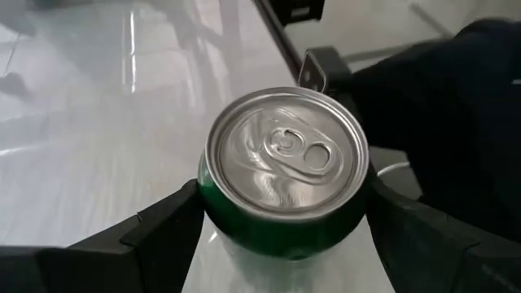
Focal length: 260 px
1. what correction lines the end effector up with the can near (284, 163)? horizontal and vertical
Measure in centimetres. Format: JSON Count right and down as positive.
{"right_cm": -0.3, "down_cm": -2.0}
